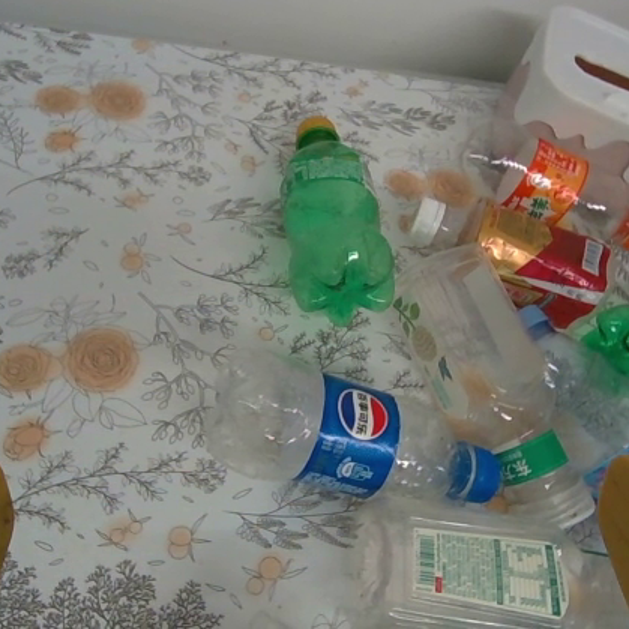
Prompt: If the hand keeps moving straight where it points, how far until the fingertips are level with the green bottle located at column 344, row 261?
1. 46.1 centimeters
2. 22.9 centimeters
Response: 2

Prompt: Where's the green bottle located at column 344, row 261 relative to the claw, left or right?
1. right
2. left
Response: 1

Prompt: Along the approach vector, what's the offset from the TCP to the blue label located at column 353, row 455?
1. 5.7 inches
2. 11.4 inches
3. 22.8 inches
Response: 1

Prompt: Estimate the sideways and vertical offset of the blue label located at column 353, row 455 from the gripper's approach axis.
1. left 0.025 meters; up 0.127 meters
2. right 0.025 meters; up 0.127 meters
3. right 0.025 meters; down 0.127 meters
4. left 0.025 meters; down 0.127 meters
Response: 3

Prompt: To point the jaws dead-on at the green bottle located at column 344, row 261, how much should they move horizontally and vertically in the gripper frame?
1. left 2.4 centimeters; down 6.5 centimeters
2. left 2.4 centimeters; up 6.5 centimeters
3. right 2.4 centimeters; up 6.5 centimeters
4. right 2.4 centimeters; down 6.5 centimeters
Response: 4

